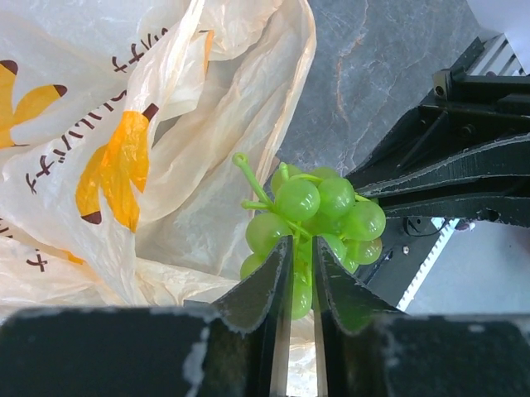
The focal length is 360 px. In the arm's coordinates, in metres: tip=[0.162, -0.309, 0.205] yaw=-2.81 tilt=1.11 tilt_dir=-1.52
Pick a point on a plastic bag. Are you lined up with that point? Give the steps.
Plastic bag: pixel (142, 98)
Where the gripper would land, going straight down: (210, 250)
Error right in the picture ≈ -0.062 m
Error up in the picture ≈ 0.066 m
Picture right, in the arm's axes = (cos(yaw), sin(yaw)) = (cos(-2.81), sin(-2.81)) = (-0.946, -0.326)
Picture up, in the arm's axes = (-sin(yaw), cos(yaw)) = (0.326, -0.946)
Move = error right × picture right + error up × picture up = -0.062 × (-0.946, -0.326) + 0.066 × (0.326, -0.946) = (0.080, -0.042) m
Target = tip + move = (0.162, -0.309) + (0.080, -0.042) = (0.242, -0.351) m
Length of the move = √(0.080² + (-0.042)²) = 0.090 m
Lined up (within 0.02 m)? 0.090 ≥ 0.02, so no
